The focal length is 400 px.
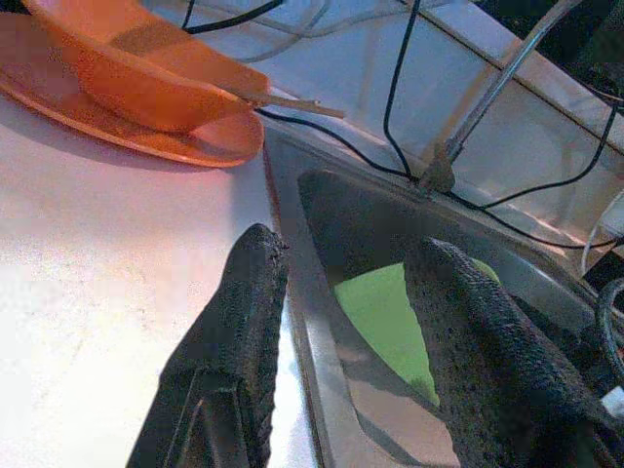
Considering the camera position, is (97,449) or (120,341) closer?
(97,449)

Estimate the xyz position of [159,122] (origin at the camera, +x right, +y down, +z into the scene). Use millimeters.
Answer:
(-115, -85, 286)

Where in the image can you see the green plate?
[385,313]

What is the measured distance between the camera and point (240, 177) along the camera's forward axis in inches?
13.28

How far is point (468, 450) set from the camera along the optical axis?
69 mm

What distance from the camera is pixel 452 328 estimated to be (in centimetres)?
7.6

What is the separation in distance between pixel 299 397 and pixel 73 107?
0.784 ft

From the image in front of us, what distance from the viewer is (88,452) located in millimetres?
121

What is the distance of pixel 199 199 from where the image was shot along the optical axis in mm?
269

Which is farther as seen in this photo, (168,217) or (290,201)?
(290,201)

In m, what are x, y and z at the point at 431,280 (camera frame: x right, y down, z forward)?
(0.026, 0.009, 0.089)

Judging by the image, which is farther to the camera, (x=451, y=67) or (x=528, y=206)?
(x=528, y=206)

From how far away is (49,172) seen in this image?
208 millimetres

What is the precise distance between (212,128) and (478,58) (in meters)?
0.380

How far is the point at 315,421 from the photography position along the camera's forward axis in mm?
173

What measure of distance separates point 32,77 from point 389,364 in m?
0.301

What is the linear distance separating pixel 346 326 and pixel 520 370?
0.183 m

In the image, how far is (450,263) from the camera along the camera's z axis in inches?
3.33
